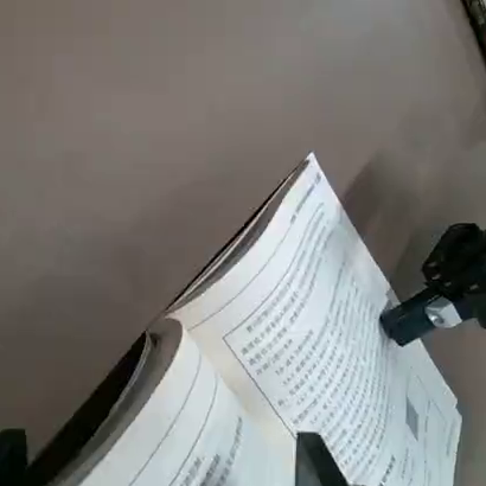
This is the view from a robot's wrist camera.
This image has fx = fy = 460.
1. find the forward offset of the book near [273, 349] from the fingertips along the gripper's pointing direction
About 73 millimetres along the axis.
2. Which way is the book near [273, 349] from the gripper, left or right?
Right, that's it.
